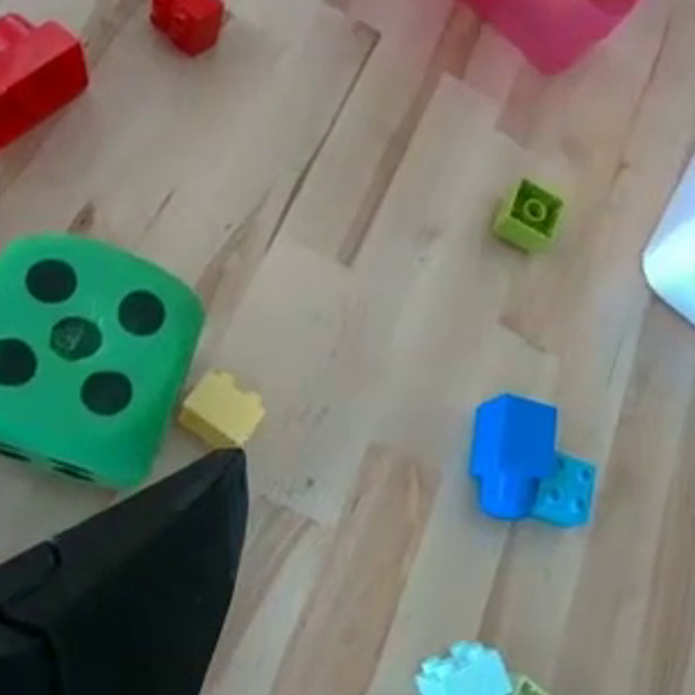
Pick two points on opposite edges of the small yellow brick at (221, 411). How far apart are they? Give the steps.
Actual span ≈ 3.0 cm
Edges: (202, 440), (240, 386)
Span in pixels = √((240 - 202)² + (440 - 386)²) = 66 px
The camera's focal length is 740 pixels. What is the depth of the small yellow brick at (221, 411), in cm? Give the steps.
Distance = focal length · actual span / span in pixels = 740 · 3.0 / 66 = 33.6 cm
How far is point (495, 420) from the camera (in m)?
0.375
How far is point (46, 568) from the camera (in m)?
0.068
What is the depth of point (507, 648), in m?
0.368
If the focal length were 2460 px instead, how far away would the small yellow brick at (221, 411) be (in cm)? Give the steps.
Distance = focal length · actual span / span in pixels = 2460 · 3.0 / 66 = 111.8 cm
